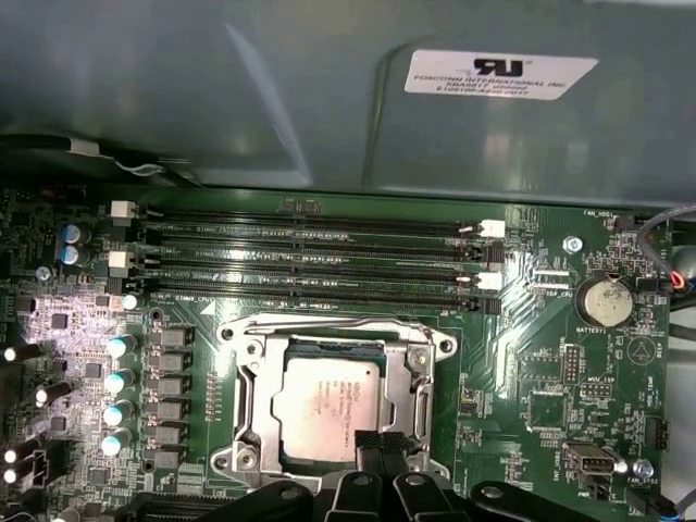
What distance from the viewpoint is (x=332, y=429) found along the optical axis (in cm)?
17.7

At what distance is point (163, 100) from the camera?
0.341 feet

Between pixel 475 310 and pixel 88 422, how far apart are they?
6.87 inches

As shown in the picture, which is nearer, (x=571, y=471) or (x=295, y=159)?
(x=295, y=159)

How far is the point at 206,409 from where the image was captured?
7.31 inches

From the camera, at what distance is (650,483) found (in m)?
0.183

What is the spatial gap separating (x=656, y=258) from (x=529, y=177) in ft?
0.223

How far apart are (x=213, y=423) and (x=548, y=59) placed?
179mm

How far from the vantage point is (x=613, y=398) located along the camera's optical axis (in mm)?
184

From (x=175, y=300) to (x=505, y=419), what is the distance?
0.497 ft

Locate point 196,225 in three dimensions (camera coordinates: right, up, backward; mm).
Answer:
(-65, 18, -185)

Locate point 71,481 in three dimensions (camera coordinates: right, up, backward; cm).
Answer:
(-12.1, -9.4, -18.6)

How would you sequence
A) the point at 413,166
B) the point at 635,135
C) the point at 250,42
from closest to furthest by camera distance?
1. the point at 250,42
2. the point at 635,135
3. the point at 413,166

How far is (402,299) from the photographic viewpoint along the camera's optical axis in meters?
0.184

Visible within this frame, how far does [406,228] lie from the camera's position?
7.21 inches

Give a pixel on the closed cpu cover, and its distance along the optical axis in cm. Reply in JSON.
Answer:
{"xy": [399, 398], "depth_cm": 17.8}

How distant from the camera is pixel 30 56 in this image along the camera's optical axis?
86 mm

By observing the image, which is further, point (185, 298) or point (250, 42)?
point (185, 298)
